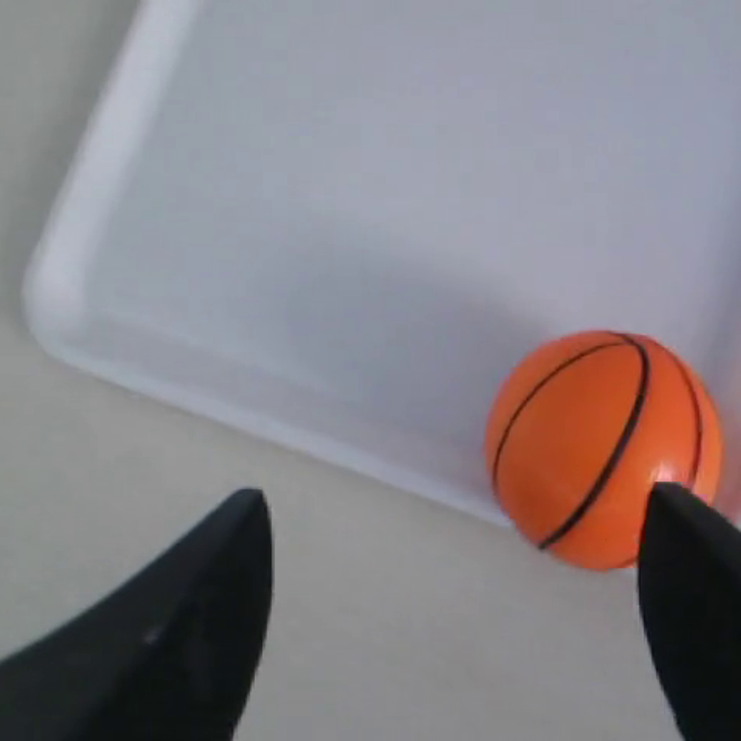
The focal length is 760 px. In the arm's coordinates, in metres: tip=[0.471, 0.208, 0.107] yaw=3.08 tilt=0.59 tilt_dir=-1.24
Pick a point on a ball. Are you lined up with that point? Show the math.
Ball: pixel (602, 450)
Going straight down, the gripper lands at: (511, 524)
Offset right in the picture ≈ 0.022 m
Offset up in the picture ≈ 0.016 m
Picture right, in the arm's axes = (cos(yaw), sin(yaw)) = (cos(3.08), sin(3.08)) = (-0.998, 0.062)
Picture up, in the arm's axes = (-sin(yaw), cos(yaw)) = (-0.062, -0.998)
Move = offset right × picture right + offset up × picture up = 0.022 × (-0.998, 0.062) + 0.016 × (-0.062, -0.998) = (-0.023, -0.015) m
New position = tip + move = (0.471, 0.208) + (-0.023, -0.015) = (0.448, 0.193) m
Length of the move = √((-0.023)² + (-0.015)²) = 0.027 m
Lined up (within 0.02 m)? 0.027 ≥ 0.02, so no
